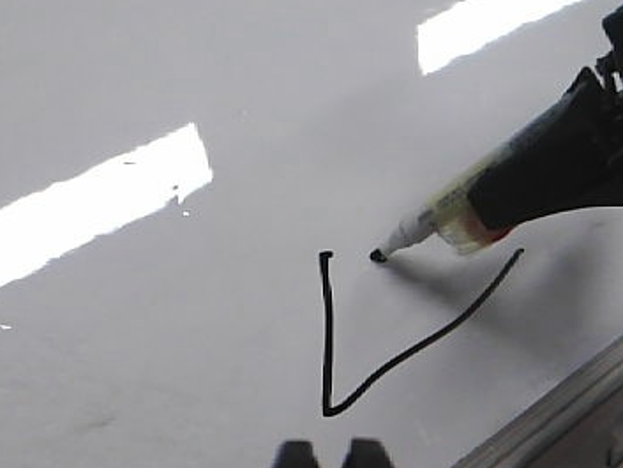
Are the camera and the spot at column 251, row 115 separated by more than 30 cm? Format: JSON
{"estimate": true}
Along the viewing direction, how far away is the spot at column 609, row 179? (Unit: centimeters) Roughly is fine. Format: JSON
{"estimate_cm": 36}
Which lies at a shorter distance from the camera: the spot at column 212, row 251 or the spot at column 41, row 417? Format: JSON
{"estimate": "spot at column 41, row 417"}
